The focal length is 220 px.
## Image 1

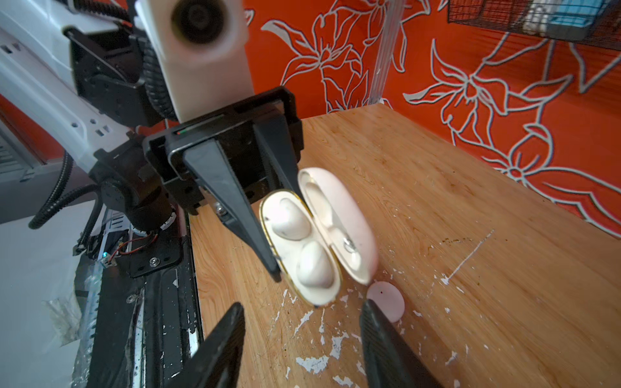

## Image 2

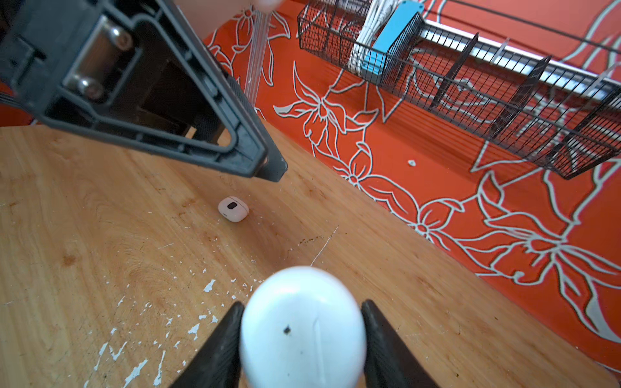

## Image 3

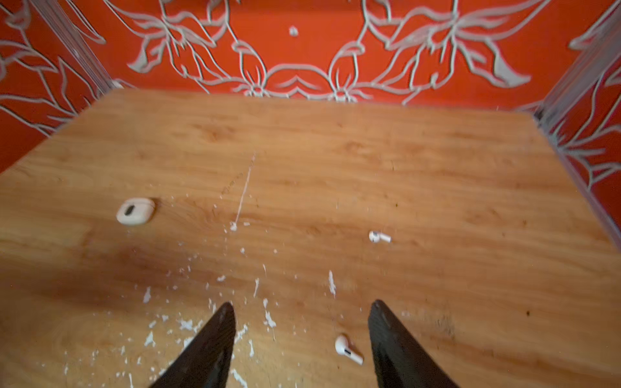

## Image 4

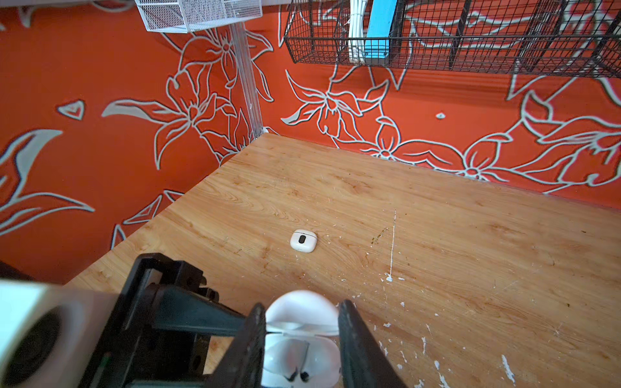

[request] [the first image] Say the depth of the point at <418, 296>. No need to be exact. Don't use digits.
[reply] Thirty-two centimetres
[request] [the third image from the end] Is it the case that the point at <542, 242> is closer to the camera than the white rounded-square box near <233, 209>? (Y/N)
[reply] N
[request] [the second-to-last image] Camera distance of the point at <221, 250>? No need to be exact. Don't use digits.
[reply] Thirty-three centimetres
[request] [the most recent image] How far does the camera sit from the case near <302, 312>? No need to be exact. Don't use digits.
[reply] Eleven centimetres
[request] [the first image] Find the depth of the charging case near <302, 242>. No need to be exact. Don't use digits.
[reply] Ten centimetres
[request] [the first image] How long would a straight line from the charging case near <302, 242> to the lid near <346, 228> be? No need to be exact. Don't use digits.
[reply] Two centimetres
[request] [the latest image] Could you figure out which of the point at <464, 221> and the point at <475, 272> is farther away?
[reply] The point at <464, 221>
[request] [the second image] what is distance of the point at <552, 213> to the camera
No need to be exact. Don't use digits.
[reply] Forty-five centimetres
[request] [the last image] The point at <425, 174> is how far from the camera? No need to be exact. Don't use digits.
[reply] Sixty-one centimetres
